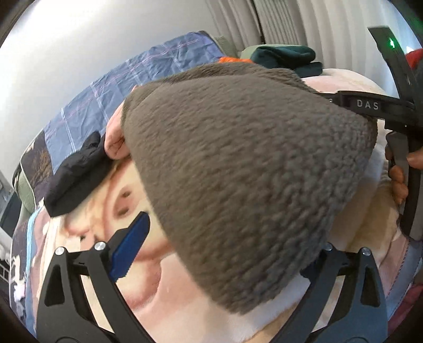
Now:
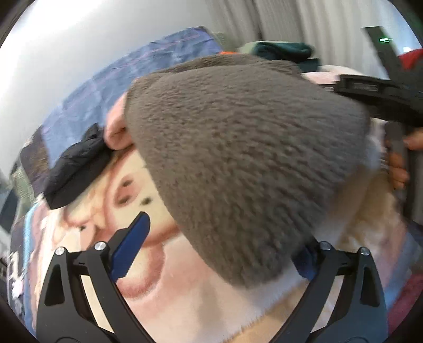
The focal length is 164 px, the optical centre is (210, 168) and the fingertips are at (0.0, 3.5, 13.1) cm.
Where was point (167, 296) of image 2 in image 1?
[163, 310]
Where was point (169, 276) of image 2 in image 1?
[165, 291]
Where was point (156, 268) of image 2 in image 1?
[153, 282]
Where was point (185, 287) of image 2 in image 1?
[181, 302]
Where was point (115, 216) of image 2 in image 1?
[114, 228]
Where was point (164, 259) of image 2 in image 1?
[160, 274]
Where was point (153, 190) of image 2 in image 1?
[149, 205]
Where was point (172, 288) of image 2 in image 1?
[168, 302]
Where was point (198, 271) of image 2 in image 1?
[194, 288]
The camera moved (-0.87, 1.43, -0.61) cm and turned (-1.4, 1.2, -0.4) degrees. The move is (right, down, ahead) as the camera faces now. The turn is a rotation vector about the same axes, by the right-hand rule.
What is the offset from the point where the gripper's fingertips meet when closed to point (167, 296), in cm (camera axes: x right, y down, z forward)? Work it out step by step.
Match in image 1: (163, 310)
Lens distortion: too large to triangulate
Estimated depth ≈ 13.1 cm
Right of the camera ≈ -4.6 cm
Down from the camera ≈ 13.7 cm
Offset = (right, down, depth) − fingertips = (-4.6, 13.7, 13.1) − (0.0, 3.5, 13.1) = (-4.6, 10.2, 0.0) cm
Between the fingers? no
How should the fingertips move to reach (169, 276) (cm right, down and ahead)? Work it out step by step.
Match in image 1: (165, 291)
Lens distortion: too large to triangulate
Estimated depth ≈ 14.9 cm
Right of the camera ≈ -4.6 cm
Down from the camera ≈ 12.0 cm
Offset = (right, down, depth) − fingertips = (-4.6, 12.0, 14.9) − (0.0, 3.5, 13.1) = (-4.6, 8.5, 1.8) cm
Between the fingers? no
